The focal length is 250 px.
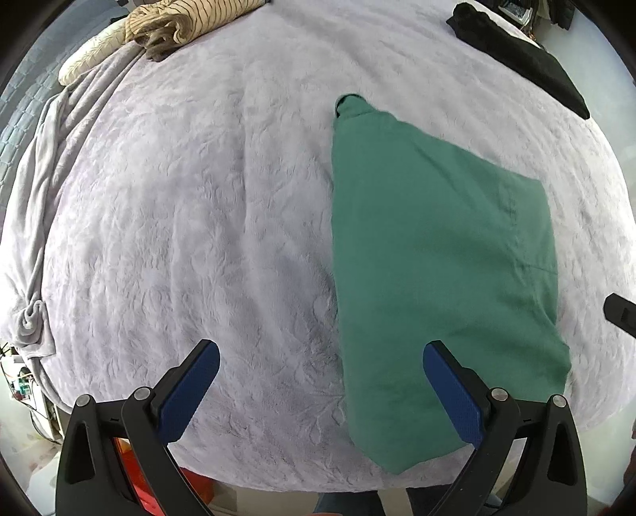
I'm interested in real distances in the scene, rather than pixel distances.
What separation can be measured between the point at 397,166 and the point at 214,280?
22.0 centimetres

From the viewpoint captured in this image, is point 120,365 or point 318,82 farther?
point 318,82

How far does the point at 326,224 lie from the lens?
0.820 ft

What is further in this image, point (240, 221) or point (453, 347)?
point (240, 221)

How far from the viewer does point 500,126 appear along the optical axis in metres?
0.266

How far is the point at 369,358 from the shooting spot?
0.609 ft

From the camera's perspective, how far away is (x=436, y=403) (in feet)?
0.509

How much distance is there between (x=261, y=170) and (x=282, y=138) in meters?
0.053

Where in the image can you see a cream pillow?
(88,56)

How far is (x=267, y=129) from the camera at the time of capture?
0.929ft

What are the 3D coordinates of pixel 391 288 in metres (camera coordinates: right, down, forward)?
(0.060, 0.017, 0.195)

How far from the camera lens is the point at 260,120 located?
0.289m

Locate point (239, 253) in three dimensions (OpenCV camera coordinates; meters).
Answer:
(-0.082, -0.016, 0.247)

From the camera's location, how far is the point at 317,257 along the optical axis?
0.241 m

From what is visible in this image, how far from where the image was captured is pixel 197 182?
0.273 m

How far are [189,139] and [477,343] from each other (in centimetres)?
43.8

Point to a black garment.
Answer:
[525, 56]

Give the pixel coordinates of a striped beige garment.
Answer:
(178, 19)

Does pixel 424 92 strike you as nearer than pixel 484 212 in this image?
No

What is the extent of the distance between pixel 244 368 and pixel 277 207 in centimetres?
17.0
